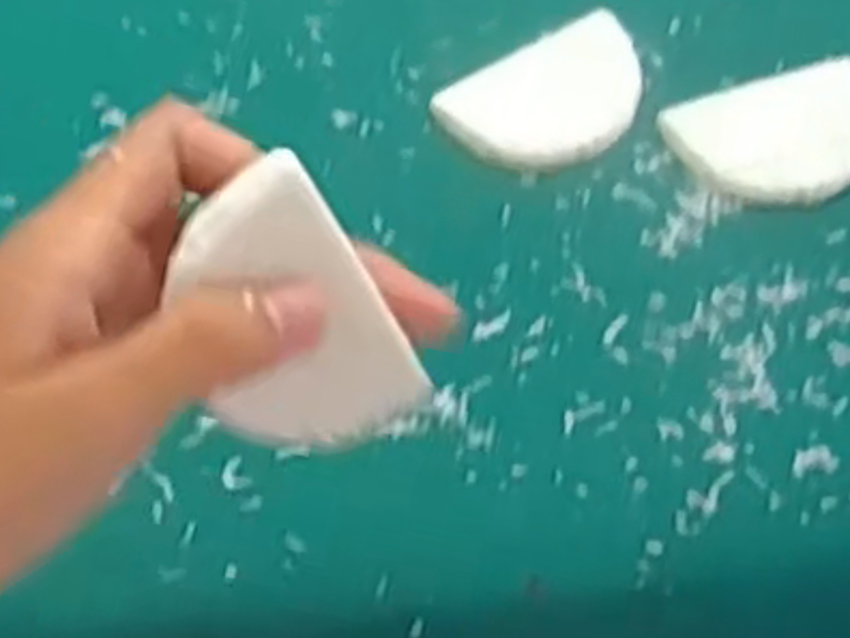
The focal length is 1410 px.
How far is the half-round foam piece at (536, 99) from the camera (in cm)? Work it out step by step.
Edges: (445, 132), (632, 38)
Physical size ≈ 6.8 cm
Apparent size = √((632 - 445)² + (132 - 38)²) = 209 px
Depth = focal length · physical size / apparent size = 1410 · 6.8 / 209 = 45.9 cm
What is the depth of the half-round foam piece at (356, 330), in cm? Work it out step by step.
Edges: (218, 189), (362, 441)
Physical size ≈ 5.9 cm
Apparent size = √((362 - 218)² + (441 - 189)²) = 290 px
Depth = focal length · physical size / apparent size = 1410 · 5.9 / 290 = 28.7 cm
